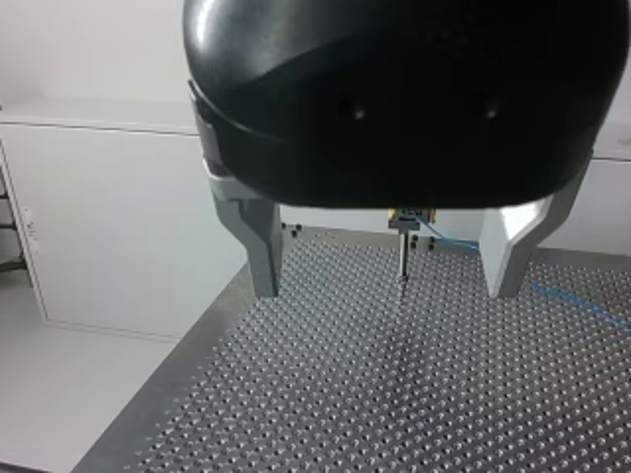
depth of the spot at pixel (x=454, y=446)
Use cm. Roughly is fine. It's about 58 cm away.
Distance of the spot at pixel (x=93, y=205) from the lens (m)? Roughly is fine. It's roughly 1.79 m from the lens.
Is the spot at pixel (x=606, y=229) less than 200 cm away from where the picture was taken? yep
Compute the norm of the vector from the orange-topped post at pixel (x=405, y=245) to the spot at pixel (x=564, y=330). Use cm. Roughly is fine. About 25 cm.
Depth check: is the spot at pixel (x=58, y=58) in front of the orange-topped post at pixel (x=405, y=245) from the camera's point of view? nope
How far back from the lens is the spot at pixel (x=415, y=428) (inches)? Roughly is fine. 24 in from the camera.
